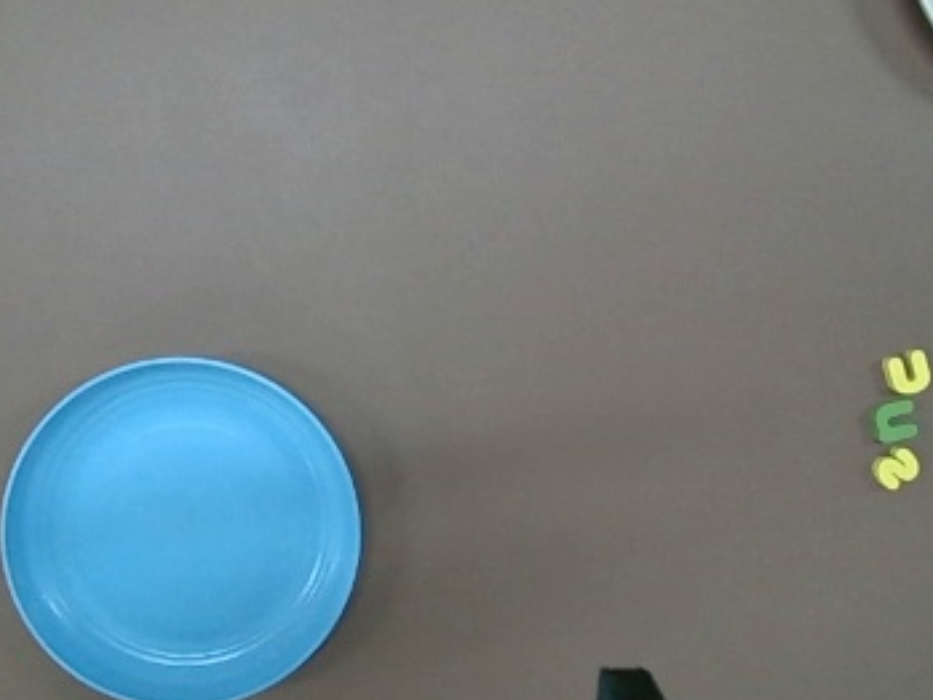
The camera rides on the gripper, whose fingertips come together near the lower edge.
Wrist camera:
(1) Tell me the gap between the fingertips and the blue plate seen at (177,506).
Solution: About 44 cm from the blue plate.
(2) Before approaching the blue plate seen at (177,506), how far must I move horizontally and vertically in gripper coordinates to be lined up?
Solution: Shift 9 cm to the left and 9 cm down.
